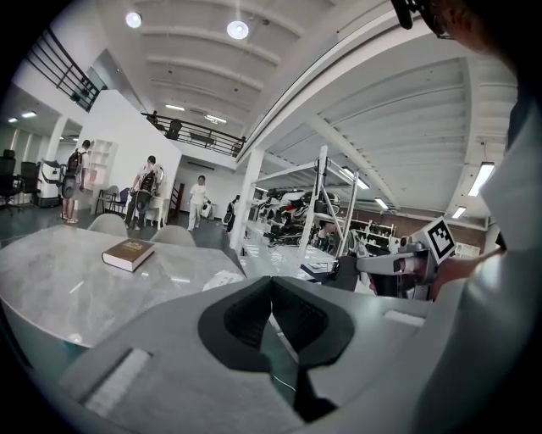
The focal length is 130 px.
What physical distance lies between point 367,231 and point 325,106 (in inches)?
214.56

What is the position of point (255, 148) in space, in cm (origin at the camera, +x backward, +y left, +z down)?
(-276.4, 34.1, -151.9)

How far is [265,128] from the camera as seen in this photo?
7.601ft

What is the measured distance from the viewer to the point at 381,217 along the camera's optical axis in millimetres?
4426

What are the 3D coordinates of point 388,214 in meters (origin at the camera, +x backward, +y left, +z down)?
(-4.207, -4.917, 0.028)

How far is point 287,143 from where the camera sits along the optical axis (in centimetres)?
273.8

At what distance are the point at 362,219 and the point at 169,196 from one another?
7263 millimetres

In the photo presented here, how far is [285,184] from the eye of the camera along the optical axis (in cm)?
219.8

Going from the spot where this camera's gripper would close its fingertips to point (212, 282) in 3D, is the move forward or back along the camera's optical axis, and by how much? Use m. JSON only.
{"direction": "forward", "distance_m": 0.328}

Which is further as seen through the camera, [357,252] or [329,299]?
[357,252]

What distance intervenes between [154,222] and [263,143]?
3447 mm

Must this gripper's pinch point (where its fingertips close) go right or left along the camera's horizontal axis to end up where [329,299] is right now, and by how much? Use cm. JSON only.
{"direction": "right", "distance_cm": 2.6}

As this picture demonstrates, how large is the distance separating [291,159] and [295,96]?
2174 mm

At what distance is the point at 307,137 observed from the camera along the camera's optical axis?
2.305 meters

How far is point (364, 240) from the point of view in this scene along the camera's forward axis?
483.1 cm

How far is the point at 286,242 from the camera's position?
1426mm

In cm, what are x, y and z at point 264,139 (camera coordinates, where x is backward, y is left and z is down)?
(-226.7, 10.5, -144.8)

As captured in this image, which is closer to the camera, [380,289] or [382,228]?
[380,289]

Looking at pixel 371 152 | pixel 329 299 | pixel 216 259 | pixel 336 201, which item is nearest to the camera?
pixel 329 299

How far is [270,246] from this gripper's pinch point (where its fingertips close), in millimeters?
1302

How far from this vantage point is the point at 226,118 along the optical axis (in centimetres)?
630.2

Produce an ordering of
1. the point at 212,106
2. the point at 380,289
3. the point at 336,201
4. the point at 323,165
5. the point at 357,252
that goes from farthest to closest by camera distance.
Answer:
the point at 212,106 > the point at 357,252 > the point at 336,201 > the point at 323,165 > the point at 380,289

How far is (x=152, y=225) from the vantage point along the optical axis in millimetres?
2599

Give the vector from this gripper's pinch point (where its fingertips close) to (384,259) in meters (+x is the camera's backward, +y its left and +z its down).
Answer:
(-0.054, -0.183, 0.023)

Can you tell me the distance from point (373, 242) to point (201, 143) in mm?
8470

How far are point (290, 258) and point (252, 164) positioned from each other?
2392mm

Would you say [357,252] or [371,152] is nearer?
[357,252]
